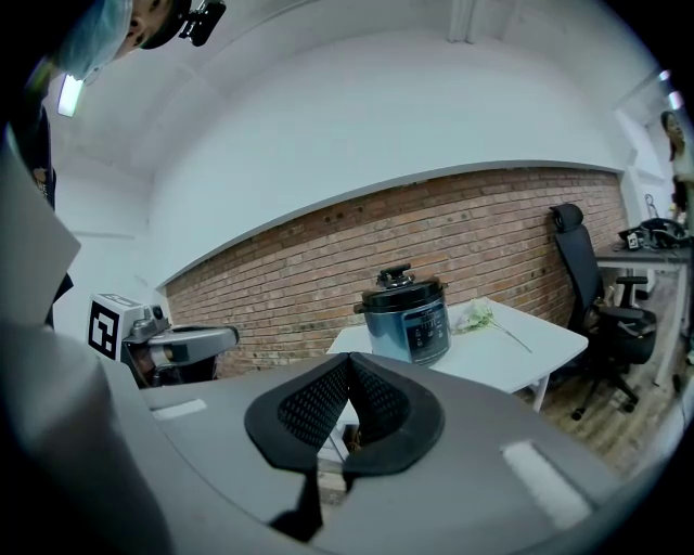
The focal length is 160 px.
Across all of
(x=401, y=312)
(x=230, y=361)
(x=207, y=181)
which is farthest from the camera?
(x=230, y=361)

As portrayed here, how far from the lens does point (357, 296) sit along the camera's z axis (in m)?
0.880

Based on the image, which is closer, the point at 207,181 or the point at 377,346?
the point at 377,346

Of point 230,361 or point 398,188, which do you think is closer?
point 398,188

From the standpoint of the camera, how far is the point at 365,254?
2.821ft

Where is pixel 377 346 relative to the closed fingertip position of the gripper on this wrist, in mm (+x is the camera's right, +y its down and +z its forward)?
(90, 153, 336)

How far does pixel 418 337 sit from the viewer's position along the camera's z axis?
378mm

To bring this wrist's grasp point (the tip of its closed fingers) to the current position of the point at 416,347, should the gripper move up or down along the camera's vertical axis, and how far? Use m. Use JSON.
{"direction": "down", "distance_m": 0.133}

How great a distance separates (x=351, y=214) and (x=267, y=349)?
106.6cm

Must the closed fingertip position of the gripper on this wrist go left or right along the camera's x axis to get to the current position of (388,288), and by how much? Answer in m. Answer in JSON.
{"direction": "right", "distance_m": 0.120}

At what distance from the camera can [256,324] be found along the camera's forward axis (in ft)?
3.425

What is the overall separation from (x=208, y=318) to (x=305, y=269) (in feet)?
3.636

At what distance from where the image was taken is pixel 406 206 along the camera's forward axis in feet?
2.630

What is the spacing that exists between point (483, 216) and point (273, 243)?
4.048 ft

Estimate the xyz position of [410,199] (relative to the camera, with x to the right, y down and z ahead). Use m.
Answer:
(0.325, -0.395, 0.794)

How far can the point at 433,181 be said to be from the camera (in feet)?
2.493

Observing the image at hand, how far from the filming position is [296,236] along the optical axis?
3.087 ft

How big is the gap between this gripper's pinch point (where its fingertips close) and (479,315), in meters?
0.570

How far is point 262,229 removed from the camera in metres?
0.894

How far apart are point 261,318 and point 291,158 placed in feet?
3.349

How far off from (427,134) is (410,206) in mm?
385

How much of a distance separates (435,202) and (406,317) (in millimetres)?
696

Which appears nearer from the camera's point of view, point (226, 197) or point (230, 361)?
point (226, 197)

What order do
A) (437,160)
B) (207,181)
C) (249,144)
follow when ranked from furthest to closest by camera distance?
(207,181)
(249,144)
(437,160)

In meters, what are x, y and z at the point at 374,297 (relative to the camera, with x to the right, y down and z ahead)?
(0.069, 0.062, 0.433)

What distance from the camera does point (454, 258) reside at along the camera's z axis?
0.760 meters

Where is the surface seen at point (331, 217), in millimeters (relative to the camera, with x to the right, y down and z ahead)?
(-100, -323, 890)
